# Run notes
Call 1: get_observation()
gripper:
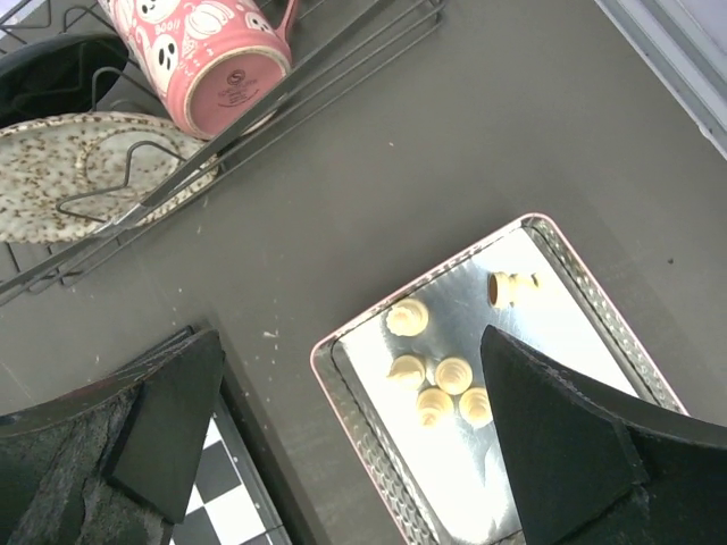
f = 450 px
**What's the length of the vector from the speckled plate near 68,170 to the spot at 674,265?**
Straight line: 402 millimetres.

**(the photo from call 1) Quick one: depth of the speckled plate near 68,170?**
It's 295 millimetres away.

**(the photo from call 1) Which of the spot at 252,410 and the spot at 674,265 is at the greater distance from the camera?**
Farther: the spot at 252,410

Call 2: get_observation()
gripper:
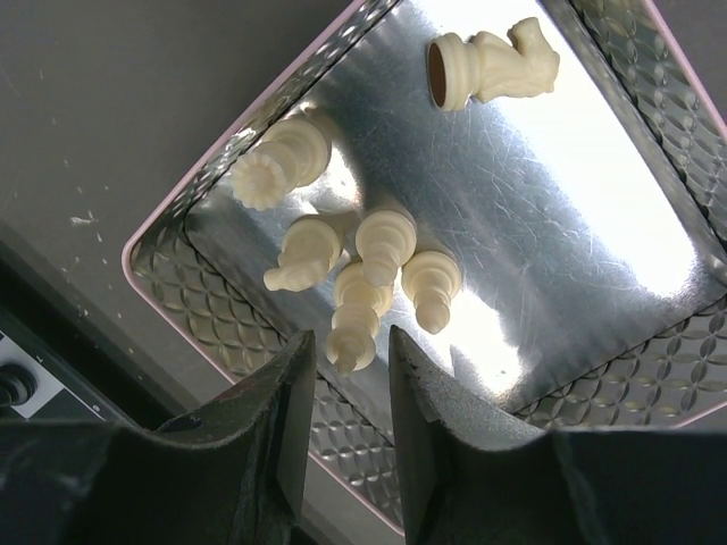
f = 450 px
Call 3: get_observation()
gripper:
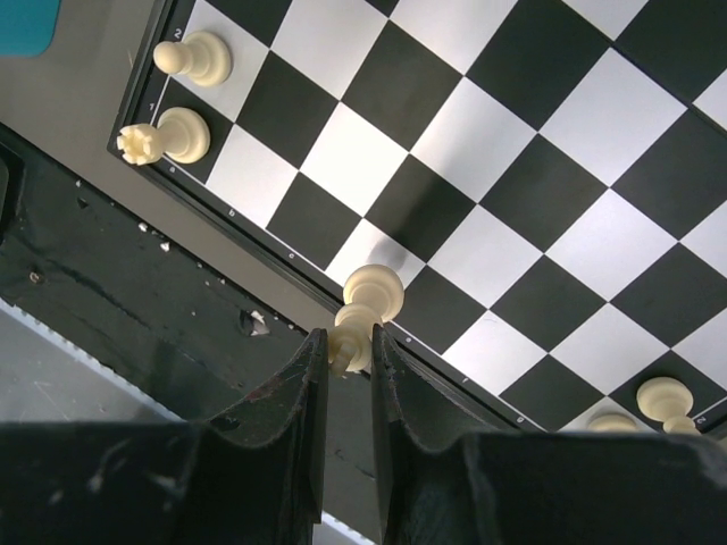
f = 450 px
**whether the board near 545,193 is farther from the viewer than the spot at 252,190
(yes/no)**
no

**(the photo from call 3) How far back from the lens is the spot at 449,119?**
It's 175 millimetres away.

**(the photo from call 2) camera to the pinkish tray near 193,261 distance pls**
The depth is 192 millimetres.

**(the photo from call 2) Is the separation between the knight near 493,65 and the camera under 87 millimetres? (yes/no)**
no

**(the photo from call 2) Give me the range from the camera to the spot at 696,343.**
Approximately 173 millimetres.

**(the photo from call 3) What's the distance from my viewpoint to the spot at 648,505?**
Looks like 31 millimetres.

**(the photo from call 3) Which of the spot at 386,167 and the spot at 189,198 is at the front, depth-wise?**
Going with the spot at 386,167.

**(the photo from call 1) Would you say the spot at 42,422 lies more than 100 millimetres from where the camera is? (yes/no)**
no

